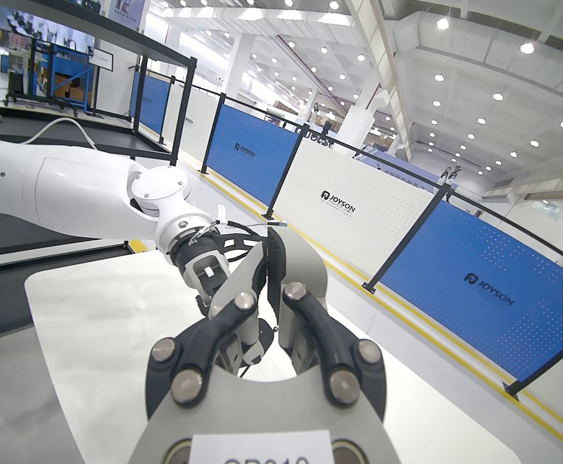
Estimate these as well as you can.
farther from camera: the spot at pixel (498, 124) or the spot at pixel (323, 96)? The spot at pixel (323, 96).
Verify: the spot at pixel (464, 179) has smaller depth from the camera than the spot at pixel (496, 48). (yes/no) No.
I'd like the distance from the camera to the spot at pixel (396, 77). 318 cm.
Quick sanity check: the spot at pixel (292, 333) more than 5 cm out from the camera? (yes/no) Yes.
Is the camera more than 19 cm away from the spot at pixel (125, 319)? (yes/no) Yes.
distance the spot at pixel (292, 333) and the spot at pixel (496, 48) 364 cm.
